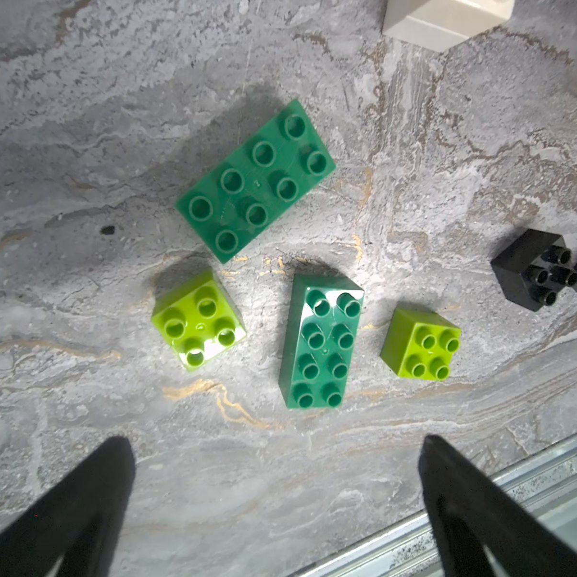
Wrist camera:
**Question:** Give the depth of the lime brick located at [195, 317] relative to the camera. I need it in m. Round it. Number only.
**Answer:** 0.14

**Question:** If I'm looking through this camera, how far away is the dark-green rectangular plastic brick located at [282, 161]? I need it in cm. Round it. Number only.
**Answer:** 13

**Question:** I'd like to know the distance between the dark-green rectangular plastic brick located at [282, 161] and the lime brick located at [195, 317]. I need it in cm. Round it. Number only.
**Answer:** 7

